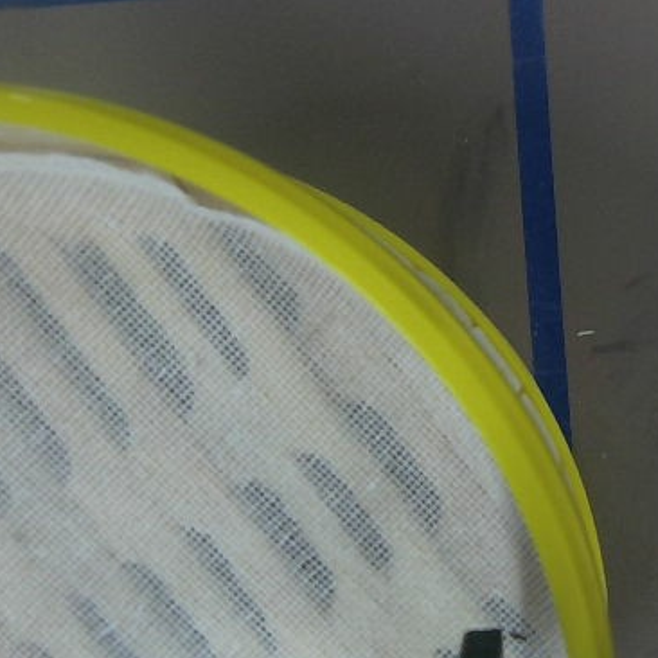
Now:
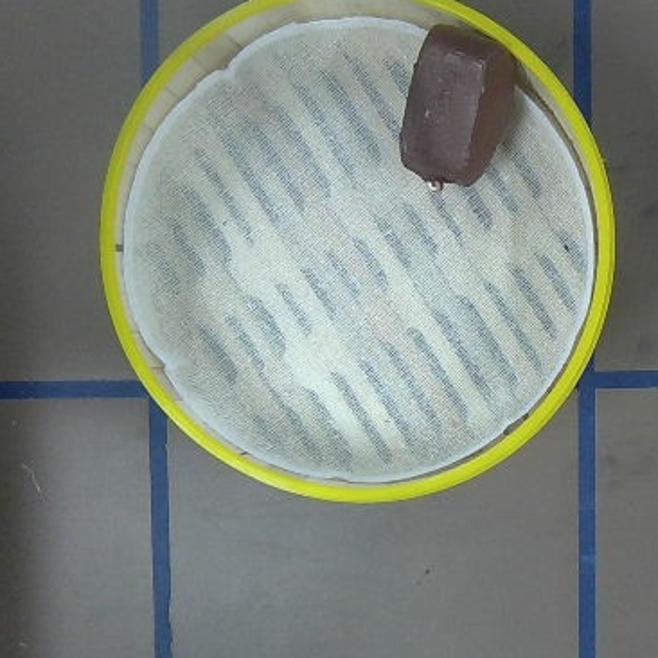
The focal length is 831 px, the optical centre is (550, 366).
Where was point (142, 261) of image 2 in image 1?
out of view
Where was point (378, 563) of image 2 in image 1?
out of view
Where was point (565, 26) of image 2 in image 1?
[498, 86]
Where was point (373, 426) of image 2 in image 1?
out of view
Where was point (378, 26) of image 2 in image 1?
[21, 172]
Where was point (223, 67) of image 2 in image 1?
out of view
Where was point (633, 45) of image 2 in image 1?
[630, 115]
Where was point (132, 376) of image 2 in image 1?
out of view
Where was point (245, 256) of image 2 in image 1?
out of view
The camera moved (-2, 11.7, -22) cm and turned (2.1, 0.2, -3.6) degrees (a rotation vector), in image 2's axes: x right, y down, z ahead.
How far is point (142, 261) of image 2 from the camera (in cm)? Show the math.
Match in image 1: out of view, so can't triangulate
Depth by eye ≈ 38.8 cm
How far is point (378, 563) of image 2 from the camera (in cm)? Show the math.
Match in image 1: out of view, so can't triangulate
Depth by eye ≈ 48.0 cm
